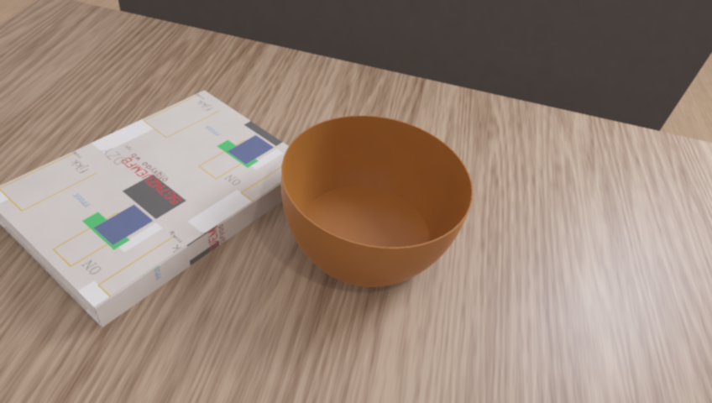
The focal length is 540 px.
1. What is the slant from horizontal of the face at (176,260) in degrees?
90 degrees
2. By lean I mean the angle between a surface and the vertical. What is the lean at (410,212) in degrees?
89 degrees
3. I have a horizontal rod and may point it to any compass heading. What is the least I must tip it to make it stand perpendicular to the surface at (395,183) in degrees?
27 degrees
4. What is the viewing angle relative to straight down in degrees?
45 degrees
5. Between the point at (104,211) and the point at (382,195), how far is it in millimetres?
270 mm
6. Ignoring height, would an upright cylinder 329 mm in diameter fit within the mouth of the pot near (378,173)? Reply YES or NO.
NO
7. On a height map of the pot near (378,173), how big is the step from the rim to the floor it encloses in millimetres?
79 mm
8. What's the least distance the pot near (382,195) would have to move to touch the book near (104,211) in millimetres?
13 mm
